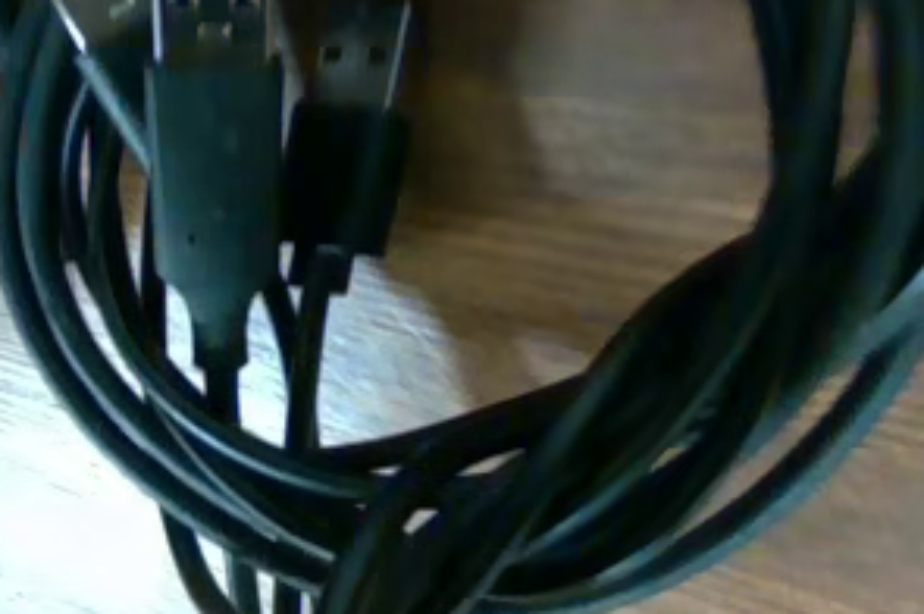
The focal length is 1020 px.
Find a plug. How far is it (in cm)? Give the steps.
Pixel: (214, 76)
Edges: (155, 147), (280, 147)
Size in the image = 280 - 155 = 125 px
Actual size ≈ 1.3 cm
Distance = focal length × actual size / size in the image = 1020 × 1.3 / 125 = 10.6 cm
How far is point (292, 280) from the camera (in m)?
0.122
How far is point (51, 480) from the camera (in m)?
0.194
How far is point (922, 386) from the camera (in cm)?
10.3
